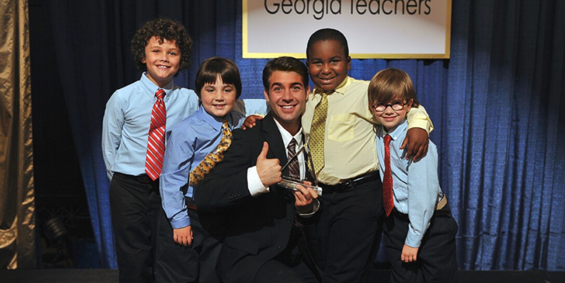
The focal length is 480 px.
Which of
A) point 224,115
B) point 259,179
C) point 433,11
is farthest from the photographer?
point 433,11

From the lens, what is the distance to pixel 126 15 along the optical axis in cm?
292

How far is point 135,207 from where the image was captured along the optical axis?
7.29 feet

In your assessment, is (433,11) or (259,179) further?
(433,11)

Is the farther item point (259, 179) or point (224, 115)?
point (224, 115)

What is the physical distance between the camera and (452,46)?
9.75 ft

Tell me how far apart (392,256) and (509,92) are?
5.19 ft

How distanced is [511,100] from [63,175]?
3015 mm

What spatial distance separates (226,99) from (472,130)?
1.79m

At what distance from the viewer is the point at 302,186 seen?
1681 millimetres

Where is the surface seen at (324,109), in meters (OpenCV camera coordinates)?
(0.18, -0.14, 2.12)

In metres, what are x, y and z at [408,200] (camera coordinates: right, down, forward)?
(0.49, 0.23, 1.87)

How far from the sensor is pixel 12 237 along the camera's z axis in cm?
296

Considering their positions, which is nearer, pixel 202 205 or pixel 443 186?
pixel 202 205

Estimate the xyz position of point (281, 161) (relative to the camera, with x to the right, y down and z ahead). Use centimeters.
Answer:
(0, 7, 174)

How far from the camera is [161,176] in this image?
75.3 inches

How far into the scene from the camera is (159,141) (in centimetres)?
218

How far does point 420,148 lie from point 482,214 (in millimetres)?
1554

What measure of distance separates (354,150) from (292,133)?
35 cm

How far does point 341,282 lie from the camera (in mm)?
2092

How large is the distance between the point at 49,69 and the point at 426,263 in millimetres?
2655

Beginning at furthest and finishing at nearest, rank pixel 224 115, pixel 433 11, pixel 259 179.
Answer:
pixel 433 11 > pixel 224 115 > pixel 259 179

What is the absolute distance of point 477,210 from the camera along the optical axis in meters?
3.08
